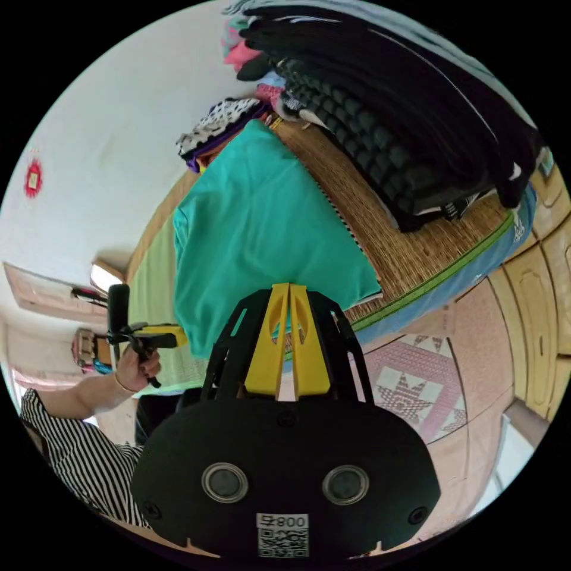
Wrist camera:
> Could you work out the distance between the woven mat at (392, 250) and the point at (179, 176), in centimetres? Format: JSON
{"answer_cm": 97.9}
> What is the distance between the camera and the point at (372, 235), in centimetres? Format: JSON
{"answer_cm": 20.1}
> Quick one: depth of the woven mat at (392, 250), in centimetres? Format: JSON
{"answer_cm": 18.6}
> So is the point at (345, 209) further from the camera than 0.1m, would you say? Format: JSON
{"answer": true}
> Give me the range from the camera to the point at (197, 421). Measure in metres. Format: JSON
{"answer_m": 0.040}
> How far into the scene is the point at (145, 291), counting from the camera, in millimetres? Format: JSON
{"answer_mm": 681}
